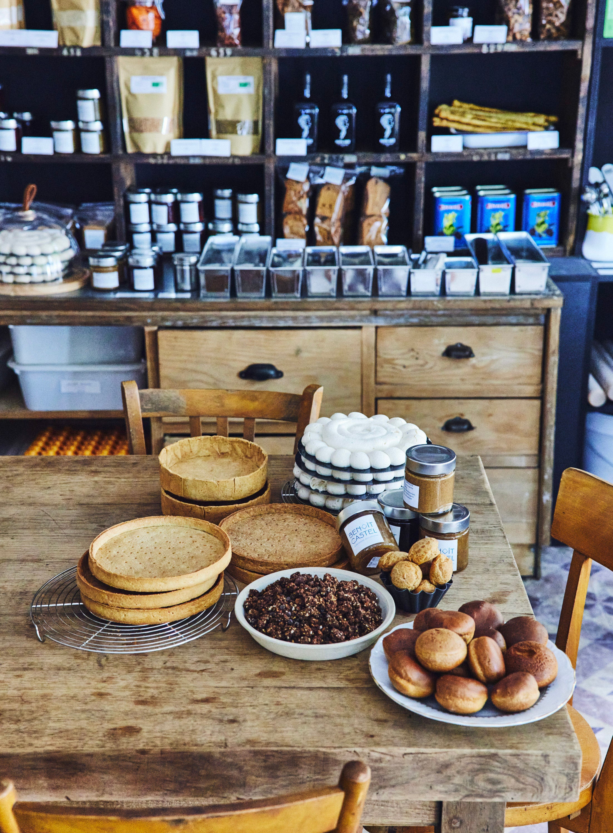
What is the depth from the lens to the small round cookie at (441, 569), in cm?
125.4
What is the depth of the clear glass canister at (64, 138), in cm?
278.3
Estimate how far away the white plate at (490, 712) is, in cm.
105.0
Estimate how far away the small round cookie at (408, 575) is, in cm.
124.9
